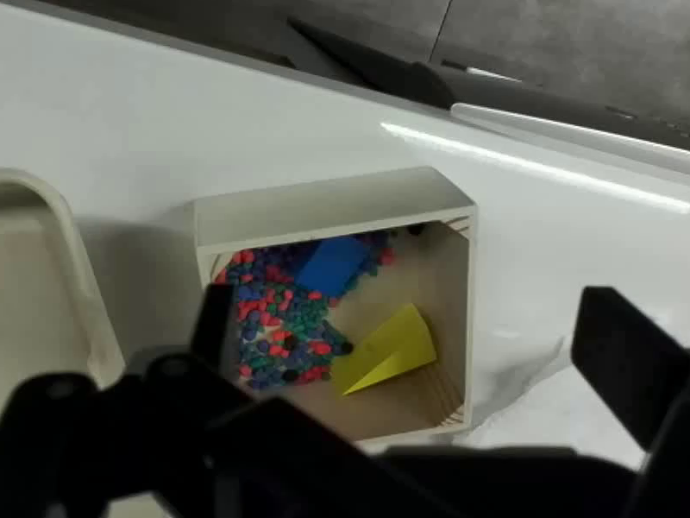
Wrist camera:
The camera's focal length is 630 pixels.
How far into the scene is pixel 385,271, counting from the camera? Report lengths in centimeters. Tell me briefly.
From where the picture was taken, pixel 385,271 is about 37.1 cm away.
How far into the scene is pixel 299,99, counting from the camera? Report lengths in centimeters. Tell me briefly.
From where the picture was taken, pixel 299,99 is about 32.1 cm away.
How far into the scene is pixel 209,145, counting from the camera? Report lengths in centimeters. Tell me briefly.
From where the picture was taken, pixel 209,145 is about 31.9 cm away.
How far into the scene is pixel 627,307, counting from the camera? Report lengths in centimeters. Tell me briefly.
From where the picture was taken, pixel 627,307 is about 14.7 cm away.
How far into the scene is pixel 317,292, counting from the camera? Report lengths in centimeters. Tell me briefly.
From where the picture was taken, pixel 317,292 is about 36.2 cm away.
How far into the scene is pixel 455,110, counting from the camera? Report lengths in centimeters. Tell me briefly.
From where the picture was taken, pixel 455,110 is about 35.4 cm away.
